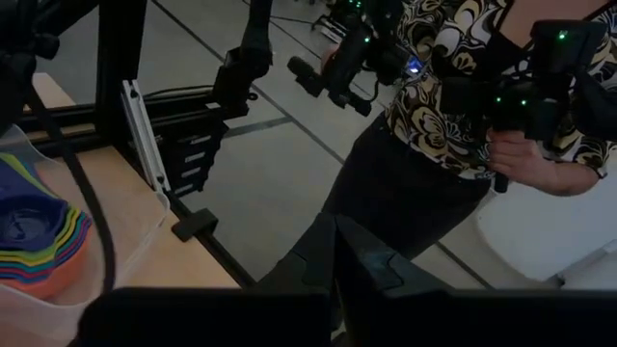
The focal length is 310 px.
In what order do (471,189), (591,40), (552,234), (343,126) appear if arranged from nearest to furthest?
(591,40) < (471,189) < (552,234) < (343,126)

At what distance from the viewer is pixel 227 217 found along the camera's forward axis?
1.57 meters

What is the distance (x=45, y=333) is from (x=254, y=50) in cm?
47.9

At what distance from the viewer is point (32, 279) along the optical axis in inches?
10.43

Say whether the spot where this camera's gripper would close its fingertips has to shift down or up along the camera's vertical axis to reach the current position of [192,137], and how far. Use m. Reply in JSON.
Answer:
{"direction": "up", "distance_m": 0.090}

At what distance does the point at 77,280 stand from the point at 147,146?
0.599 ft

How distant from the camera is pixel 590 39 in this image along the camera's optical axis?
372 millimetres

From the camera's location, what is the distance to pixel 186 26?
9.819 ft

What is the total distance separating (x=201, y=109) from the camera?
593 mm

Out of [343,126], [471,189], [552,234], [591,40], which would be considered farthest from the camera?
[343,126]

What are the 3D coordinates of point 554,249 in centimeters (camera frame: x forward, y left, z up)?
(221.0, -174.7, -51.9)

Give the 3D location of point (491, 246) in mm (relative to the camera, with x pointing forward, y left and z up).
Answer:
(2482, -1445, -557)

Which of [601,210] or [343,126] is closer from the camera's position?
[601,210]

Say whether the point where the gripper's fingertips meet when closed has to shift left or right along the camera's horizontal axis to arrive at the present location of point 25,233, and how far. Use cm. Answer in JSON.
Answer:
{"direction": "left", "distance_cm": 25.7}

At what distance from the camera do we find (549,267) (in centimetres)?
226.2

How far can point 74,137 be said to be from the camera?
16.07 inches

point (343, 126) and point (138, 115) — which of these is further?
point (343, 126)

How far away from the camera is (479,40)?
54.8cm

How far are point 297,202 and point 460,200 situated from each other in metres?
1.26

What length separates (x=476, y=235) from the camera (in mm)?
2578

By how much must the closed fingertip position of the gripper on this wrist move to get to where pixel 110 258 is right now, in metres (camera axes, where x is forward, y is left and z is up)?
(0.223, 0.226, -0.069)

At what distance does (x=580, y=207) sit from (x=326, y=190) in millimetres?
1699

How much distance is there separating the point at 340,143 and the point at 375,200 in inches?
75.86

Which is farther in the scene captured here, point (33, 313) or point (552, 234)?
point (552, 234)

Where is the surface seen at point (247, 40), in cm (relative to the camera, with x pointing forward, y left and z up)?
(55.2, 11.3, 24.1)

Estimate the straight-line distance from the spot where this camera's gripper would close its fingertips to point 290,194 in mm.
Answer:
1818

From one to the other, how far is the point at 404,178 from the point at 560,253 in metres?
2.21
